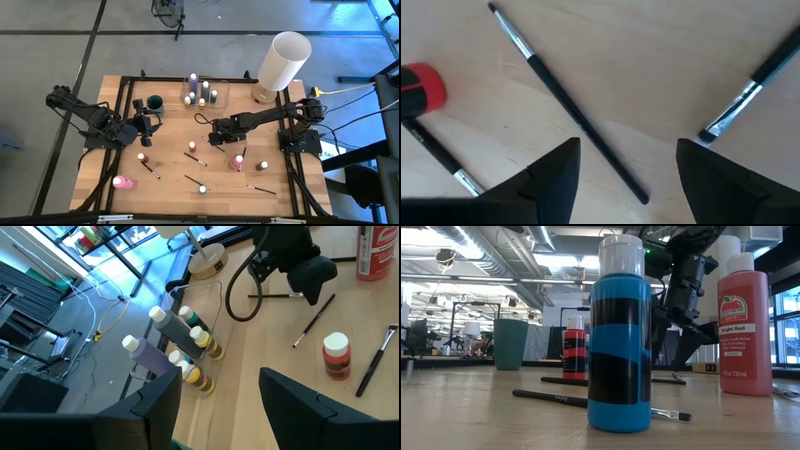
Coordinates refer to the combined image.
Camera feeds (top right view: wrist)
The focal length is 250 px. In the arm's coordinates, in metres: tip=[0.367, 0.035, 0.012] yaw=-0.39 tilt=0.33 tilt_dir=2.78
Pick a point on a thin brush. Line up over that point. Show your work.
Thin brush: pixel (565, 102)
Where the gripper would land: (642, 126)
Error right in the picture ~ -0.042 m
Error up in the picture ~ 0.010 m
Picture right, in the arm's axes = (cos(yaw), sin(yaw)) = (cos(-0.39), sin(-0.39)) = (0.925, -0.380)
Picture up, in the arm's axes = (-sin(yaw), cos(yaw)) = (0.380, 0.925)
Move = error right * picture right + error up * picture up = -0.042 * (0.925, -0.380) + 0.010 * (0.380, 0.925) = (-0.035, 0.025) m
Goal = tip + move = (0.367, 0.035) + (-0.035, 0.025) = (0.332, 0.060) m
Distance to move = sqrt((-0.035)**2 + 0.025**2) = 0.043 m
Lined up already (within 0.02 m)? 0.043 >= 0.02, so no
